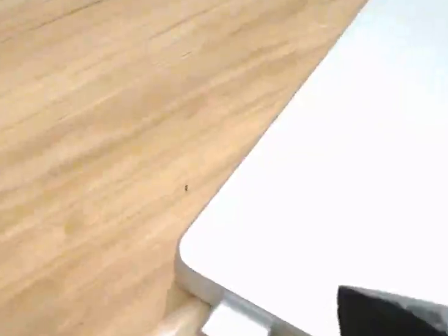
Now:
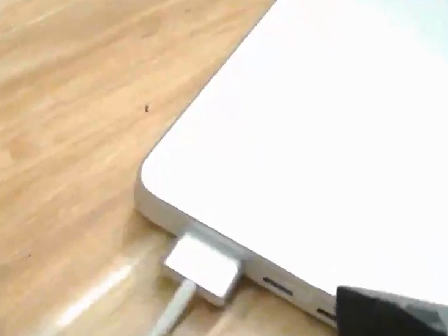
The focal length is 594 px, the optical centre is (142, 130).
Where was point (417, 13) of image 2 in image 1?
[440, 86]
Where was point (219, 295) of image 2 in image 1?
out of view
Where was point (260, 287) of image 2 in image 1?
out of view
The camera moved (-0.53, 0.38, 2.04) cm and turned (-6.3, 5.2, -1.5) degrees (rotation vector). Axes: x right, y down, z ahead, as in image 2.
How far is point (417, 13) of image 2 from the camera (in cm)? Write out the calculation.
Same point in image 1: (440, 86)
Lens distortion: too large to triangulate
Depth by eye ~ 22.4 cm
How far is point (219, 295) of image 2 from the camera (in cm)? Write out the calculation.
Same point in image 1: out of view, so can't triangulate
Depth by eye ~ 14.1 cm
